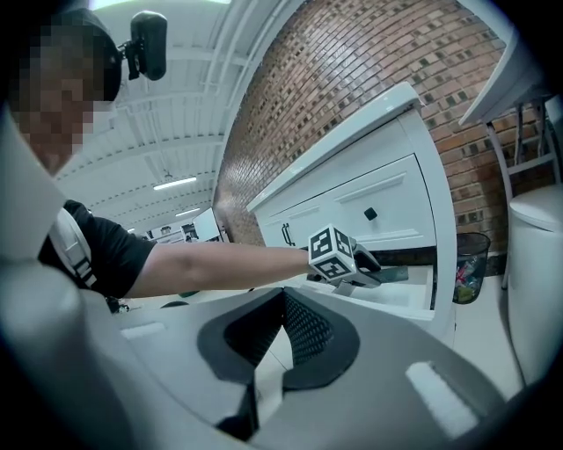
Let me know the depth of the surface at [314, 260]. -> about 0.24 metres
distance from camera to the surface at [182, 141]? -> about 2.20 metres
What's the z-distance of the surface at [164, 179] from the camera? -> about 2.97 metres
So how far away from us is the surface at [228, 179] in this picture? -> about 2.93 metres
